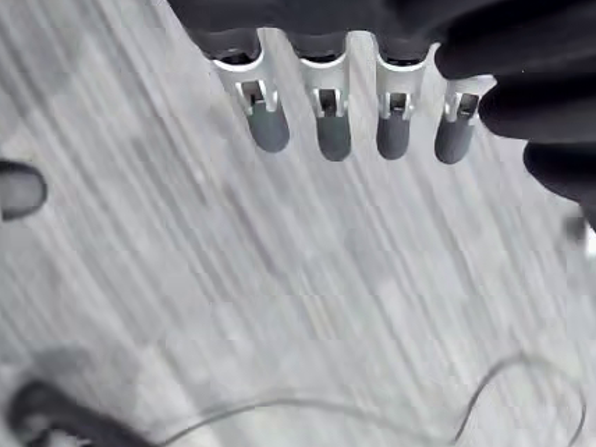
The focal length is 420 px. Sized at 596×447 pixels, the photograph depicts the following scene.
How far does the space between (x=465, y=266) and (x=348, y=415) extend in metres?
0.312

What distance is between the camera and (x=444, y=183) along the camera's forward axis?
0.679 m

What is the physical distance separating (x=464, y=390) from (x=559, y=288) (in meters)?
0.281

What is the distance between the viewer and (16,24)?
53.1 centimetres

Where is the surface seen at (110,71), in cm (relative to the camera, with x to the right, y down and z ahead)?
(-22.3, -18.3, 55.5)

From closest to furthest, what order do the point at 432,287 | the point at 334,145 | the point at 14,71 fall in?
the point at 334,145 → the point at 14,71 → the point at 432,287

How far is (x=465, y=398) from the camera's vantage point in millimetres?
678

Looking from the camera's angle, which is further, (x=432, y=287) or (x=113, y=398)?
(x=432, y=287)

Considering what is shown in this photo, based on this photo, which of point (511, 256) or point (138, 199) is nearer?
point (138, 199)

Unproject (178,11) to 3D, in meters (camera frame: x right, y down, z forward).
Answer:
(-0.024, -0.044, 0.093)

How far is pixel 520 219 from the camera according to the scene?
0.722 m

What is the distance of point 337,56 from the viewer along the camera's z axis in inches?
4.93

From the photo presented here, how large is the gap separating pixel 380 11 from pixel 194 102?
53.7cm

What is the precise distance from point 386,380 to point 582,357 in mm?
445

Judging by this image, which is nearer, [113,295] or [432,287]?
[113,295]

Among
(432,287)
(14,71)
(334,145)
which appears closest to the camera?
(334,145)

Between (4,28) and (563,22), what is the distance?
2.050 feet

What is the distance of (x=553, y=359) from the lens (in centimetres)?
73.4

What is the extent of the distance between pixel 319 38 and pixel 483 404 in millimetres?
766

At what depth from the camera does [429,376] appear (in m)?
0.661

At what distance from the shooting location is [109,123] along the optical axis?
55.4 cm

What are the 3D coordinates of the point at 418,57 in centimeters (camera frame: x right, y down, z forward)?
(3.6, -5.0, 12.3)

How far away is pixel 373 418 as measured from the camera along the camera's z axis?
636mm
